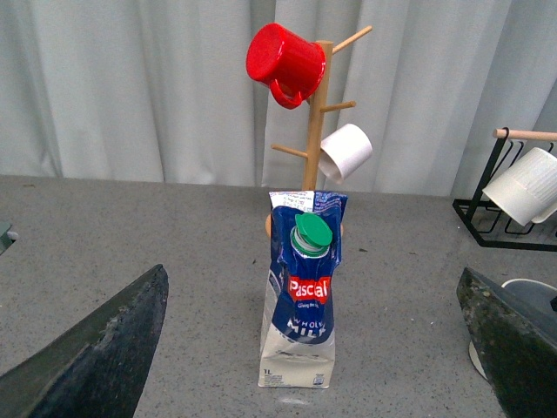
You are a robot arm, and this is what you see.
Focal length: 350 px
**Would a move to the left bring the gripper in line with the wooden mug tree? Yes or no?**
No.

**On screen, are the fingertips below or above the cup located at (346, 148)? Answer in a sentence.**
The fingertips appear below the cup located at (346, 148) in the photo.

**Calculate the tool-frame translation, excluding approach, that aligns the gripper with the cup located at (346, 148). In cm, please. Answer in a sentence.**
The alignment correction needed for the cup located at (346, 148) in the tool frame is 9.0 cm right and 10.2 cm down.

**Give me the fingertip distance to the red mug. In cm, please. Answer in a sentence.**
The separation between the fingertips and the red mug measures 33.3 cm.

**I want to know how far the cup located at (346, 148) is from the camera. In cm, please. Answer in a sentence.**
The camera sees the cup located at (346, 148) at a depth of 50.2 cm.

